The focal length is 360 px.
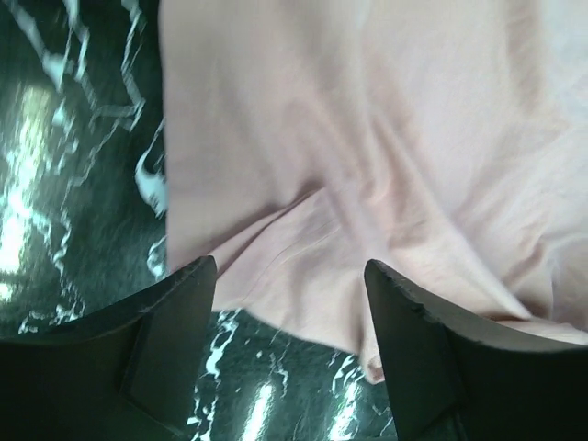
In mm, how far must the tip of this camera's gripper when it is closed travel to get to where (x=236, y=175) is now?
77

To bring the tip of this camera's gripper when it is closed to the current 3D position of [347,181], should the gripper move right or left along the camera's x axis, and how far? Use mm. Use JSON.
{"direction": "right", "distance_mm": 36}

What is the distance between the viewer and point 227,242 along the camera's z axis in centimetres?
21.2

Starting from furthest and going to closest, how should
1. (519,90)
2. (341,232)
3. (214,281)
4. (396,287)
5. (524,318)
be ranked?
(524,318)
(519,90)
(341,232)
(214,281)
(396,287)

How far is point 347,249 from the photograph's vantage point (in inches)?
9.76

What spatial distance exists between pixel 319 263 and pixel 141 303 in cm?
15.9

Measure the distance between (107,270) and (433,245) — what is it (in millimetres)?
224

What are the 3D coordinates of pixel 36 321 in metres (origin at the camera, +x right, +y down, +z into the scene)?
(-0.134, 0.050, 0.183)

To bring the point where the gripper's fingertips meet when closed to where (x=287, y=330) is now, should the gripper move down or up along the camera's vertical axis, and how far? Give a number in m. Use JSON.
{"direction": "down", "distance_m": 0.054}

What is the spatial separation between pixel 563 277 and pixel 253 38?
38.6cm

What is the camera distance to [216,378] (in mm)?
238

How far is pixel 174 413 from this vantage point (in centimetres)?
10.1

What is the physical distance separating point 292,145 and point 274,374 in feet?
0.529

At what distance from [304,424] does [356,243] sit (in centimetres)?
15.5

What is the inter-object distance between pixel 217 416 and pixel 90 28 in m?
0.242

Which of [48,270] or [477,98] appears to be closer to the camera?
[48,270]

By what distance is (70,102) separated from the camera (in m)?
0.162

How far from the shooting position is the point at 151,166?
0.183 m

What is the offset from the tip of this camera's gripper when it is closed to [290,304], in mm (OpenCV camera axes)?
(-1, 35, 93)

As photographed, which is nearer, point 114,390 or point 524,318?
point 114,390

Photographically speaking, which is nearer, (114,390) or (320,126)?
(114,390)

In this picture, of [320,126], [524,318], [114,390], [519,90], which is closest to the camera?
[114,390]

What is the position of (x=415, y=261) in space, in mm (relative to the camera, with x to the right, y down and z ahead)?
(93, 29, 277)

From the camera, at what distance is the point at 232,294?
223 millimetres

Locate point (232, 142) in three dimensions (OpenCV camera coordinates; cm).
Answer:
(-3.4, -4.4, 19.6)

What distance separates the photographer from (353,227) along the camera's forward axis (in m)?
0.245

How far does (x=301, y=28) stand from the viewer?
193 mm
